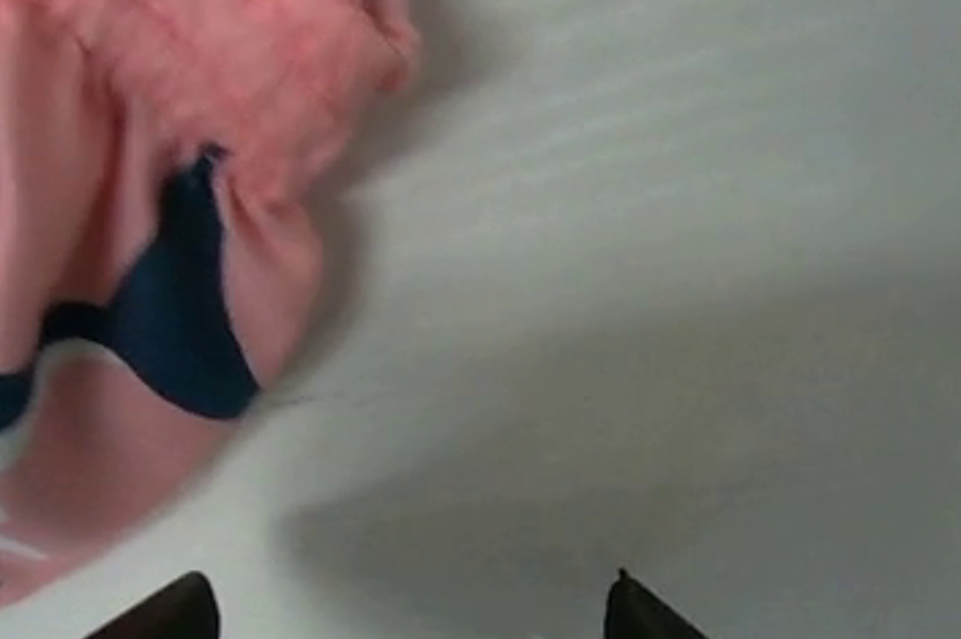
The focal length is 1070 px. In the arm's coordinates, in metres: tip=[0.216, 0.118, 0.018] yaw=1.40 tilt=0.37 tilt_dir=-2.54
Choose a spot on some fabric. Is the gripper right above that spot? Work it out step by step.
Fabric: at (31, 64)
Going straight down, the gripper lands at: (433, 543)
Error right in the picture: about -0.039 m
Error up in the picture: about 0.069 m
Picture right, in the arm's axes = (cos(yaw), sin(yaw)) = (cos(1.40), sin(1.40)) = (0.170, 0.985)
Picture up, in the arm's axes = (-sin(yaw), cos(yaw)) = (-0.985, 0.170)
Move = error right * picture right + error up * picture up = -0.039 * (0.170, 0.985) + 0.069 * (-0.985, 0.170) = (-0.075, -0.027) m
New position = tip + move = (0.216, 0.118) + (-0.075, -0.027) = (0.141, 0.091) m
Length of the move = sqrt((-0.075)^2 + (-0.027)^2) = 0.080 m
Lined up (within 0.02 m)? 0.080 >= 0.02, so no
